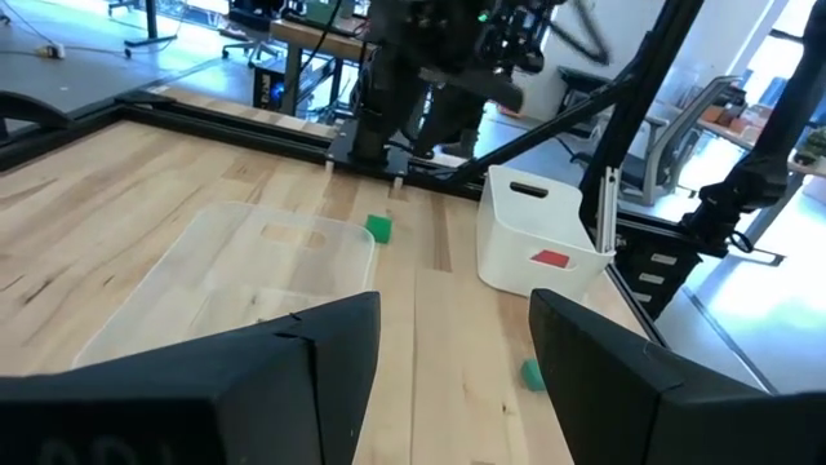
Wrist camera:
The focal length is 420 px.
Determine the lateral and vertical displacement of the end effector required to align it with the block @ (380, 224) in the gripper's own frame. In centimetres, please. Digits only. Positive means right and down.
[-5.7, 10.3]

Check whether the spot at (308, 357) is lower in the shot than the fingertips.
yes

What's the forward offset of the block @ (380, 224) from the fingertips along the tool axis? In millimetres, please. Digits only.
385

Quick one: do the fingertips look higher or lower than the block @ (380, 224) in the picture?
lower

